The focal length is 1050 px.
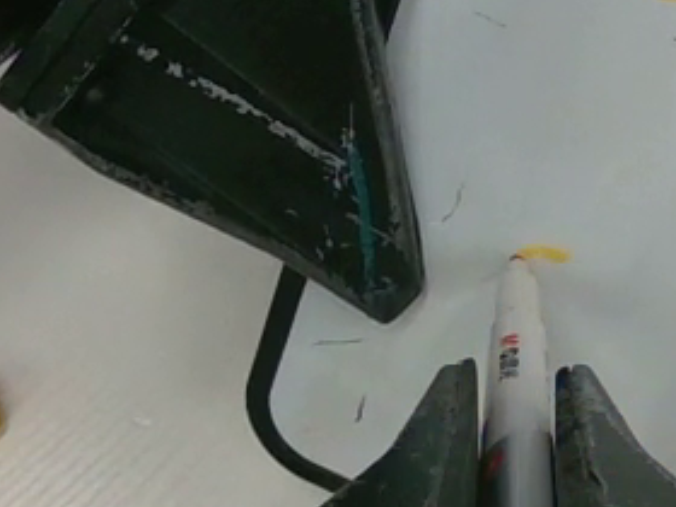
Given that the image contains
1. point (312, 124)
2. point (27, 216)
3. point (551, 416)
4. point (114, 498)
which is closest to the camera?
point (551, 416)

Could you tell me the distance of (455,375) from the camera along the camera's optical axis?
13.6 cm

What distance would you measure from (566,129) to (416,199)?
0.040 m

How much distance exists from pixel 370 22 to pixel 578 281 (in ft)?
0.245

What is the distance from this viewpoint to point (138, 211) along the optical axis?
0.982ft

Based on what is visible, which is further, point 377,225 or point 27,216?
point 27,216

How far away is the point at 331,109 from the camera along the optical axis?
0.738 ft

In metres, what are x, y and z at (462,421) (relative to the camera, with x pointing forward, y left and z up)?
(0.118, -0.014, -0.019)

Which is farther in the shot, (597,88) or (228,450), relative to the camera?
(228,450)

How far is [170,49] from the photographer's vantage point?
0.217 m

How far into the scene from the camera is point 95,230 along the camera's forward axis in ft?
0.972

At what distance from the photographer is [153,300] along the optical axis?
0.947ft

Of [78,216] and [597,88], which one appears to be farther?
[78,216]

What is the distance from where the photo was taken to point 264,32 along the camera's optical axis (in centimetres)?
21.5

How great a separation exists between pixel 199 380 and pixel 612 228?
0.117 m

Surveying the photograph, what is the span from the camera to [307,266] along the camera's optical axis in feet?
0.804

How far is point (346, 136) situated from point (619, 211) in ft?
0.202

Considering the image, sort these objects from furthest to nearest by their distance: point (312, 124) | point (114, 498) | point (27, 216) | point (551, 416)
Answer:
1. point (27, 216)
2. point (114, 498)
3. point (312, 124)
4. point (551, 416)

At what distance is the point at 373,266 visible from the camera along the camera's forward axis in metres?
0.243

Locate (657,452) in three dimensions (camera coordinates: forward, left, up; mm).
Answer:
(243, -77, -48)

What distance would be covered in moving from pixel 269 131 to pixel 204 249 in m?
0.074

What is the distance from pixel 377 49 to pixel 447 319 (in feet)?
0.233

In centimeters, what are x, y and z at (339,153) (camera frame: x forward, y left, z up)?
(23.0, -0.1, 2.2)
